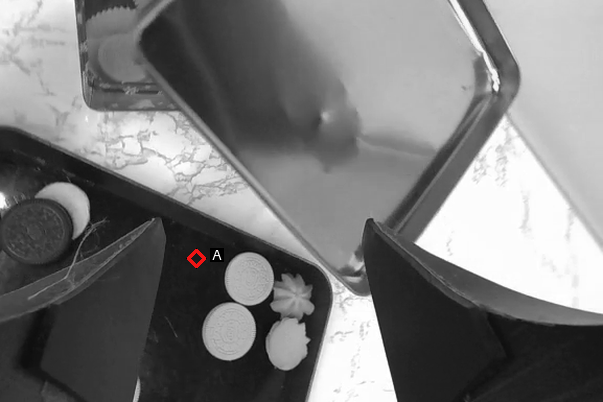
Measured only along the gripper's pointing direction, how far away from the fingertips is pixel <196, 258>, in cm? 8.8
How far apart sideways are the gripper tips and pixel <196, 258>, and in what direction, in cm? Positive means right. -5.6
